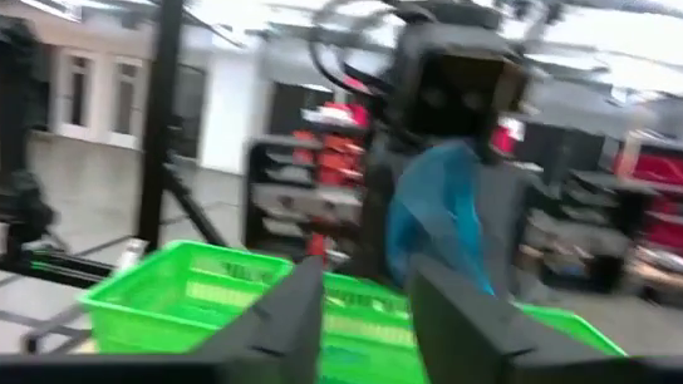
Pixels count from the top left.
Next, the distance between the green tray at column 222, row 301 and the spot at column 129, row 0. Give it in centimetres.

547 centimeters

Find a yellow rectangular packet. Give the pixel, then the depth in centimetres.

Not in view

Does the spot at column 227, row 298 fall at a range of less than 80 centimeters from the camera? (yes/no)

Yes

